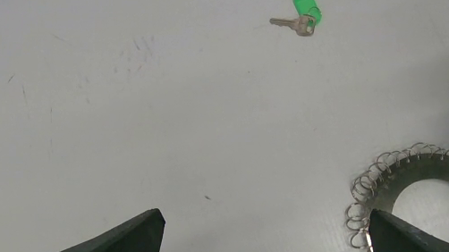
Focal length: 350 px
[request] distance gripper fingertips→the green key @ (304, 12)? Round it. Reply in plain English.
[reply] The distance from the fingertips to the green key @ (304, 12) is 33 cm.
